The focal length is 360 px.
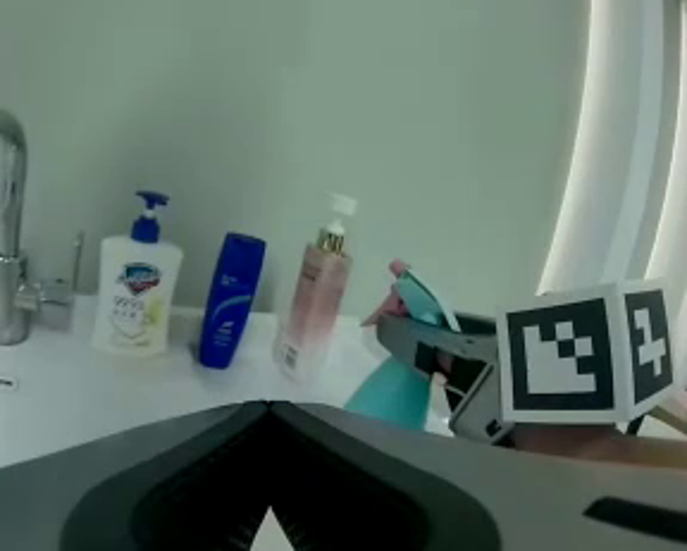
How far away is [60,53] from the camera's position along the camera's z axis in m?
0.38

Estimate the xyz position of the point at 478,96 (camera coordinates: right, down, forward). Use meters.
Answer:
(0.330, -0.406, 0.778)

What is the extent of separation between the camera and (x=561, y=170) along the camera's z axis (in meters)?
1.03

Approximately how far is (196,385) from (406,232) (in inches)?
21.40

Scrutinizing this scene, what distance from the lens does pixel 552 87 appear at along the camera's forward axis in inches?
35.67

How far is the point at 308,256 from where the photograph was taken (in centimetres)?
47.9

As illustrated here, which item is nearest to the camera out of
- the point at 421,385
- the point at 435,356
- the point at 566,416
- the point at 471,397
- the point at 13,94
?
the point at 566,416

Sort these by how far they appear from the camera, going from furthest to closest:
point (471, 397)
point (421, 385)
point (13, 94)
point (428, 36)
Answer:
point (428, 36) > point (13, 94) > point (421, 385) > point (471, 397)

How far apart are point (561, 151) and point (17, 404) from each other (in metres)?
1.32

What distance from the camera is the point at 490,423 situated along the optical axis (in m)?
0.22

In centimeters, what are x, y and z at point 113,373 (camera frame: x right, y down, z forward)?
(-25.8, 12.2, 36.0)

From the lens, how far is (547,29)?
840mm

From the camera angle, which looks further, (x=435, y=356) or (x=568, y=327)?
(x=435, y=356)

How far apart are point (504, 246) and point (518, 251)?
74 millimetres

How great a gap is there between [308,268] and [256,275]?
75 mm

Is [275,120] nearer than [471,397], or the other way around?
[471,397]

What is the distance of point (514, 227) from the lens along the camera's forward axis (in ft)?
3.20

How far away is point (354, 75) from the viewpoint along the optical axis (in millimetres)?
619

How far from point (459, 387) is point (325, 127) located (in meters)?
0.52

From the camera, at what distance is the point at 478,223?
895mm

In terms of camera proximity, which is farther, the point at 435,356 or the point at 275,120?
the point at 275,120

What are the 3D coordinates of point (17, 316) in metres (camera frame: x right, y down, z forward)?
(-0.354, 0.059, 0.302)

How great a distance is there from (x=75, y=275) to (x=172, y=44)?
397 millimetres
